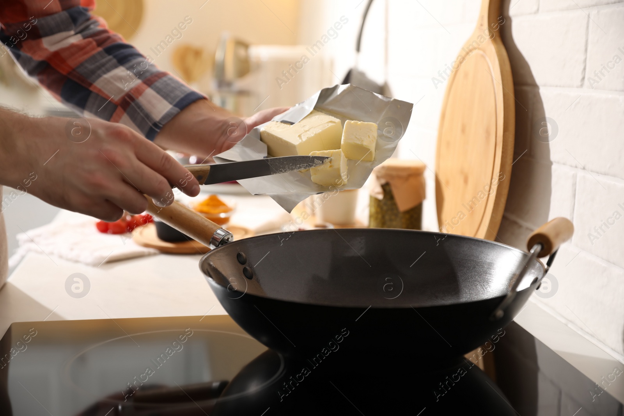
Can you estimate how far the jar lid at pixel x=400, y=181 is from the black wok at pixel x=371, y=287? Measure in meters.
0.281 m
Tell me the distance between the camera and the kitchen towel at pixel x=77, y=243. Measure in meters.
1.117 m
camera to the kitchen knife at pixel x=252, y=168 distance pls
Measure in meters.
0.762 m
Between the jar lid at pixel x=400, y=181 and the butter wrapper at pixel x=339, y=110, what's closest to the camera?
the butter wrapper
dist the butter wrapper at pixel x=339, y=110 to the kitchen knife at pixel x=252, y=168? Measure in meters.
0.171 m
